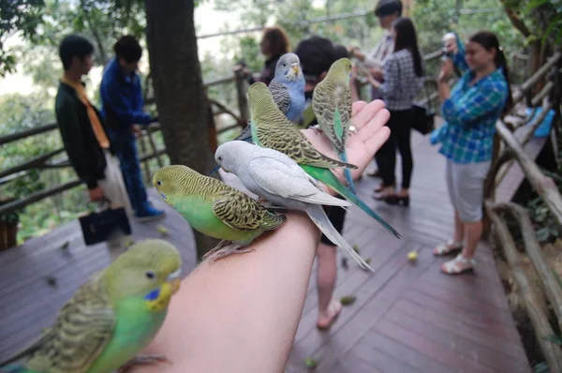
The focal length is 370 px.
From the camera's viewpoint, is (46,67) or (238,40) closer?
(46,67)

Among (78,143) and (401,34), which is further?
(401,34)

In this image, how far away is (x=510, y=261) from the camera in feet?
10.4

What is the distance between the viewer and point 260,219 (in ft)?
4.62

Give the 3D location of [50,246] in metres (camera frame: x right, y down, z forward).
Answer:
(-2.77, 0.71, 4.46)

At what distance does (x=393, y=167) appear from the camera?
479 cm

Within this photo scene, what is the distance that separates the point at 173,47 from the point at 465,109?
221cm

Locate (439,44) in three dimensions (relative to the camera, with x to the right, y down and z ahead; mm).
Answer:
(4170, -3727, 9773)

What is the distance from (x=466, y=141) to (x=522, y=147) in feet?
2.07

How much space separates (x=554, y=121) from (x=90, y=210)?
5111 millimetres

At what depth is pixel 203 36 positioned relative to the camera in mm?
5789

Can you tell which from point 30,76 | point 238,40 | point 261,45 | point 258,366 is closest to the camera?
point 258,366

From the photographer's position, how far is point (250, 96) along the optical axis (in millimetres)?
1810

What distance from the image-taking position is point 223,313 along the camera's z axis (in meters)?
1.14

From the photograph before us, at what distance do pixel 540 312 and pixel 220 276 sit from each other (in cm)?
247

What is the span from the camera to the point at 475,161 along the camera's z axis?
3.08 meters

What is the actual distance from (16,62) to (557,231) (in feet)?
15.9

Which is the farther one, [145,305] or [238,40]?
[238,40]

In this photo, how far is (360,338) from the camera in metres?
2.92

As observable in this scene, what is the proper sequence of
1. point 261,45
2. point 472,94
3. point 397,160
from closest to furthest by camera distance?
point 472,94, point 261,45, point 397,160

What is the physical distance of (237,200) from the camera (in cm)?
136

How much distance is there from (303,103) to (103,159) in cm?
202

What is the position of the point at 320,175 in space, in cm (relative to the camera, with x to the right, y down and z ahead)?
(18, -5, 169)
